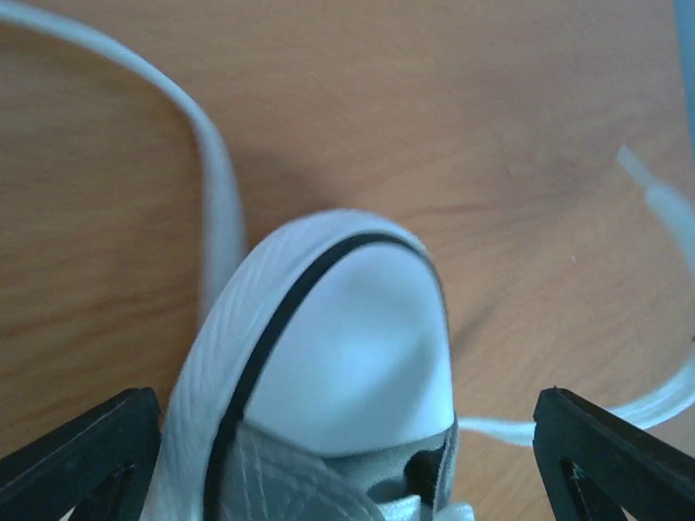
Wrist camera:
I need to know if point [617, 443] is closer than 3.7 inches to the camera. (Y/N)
Y

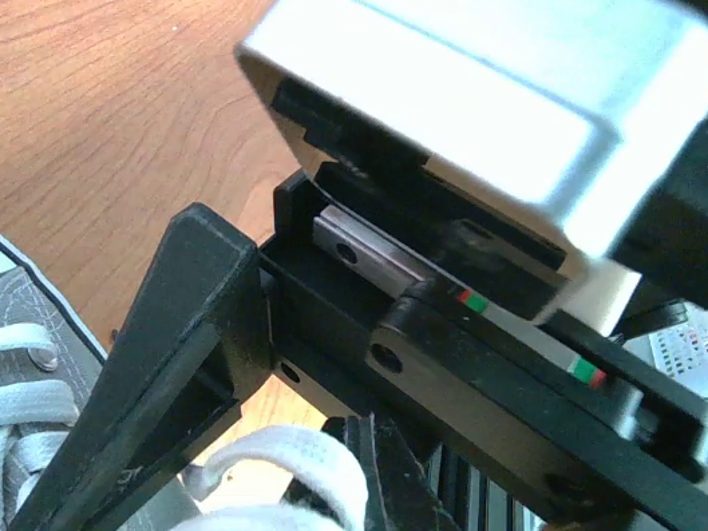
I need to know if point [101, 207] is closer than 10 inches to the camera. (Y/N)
Y

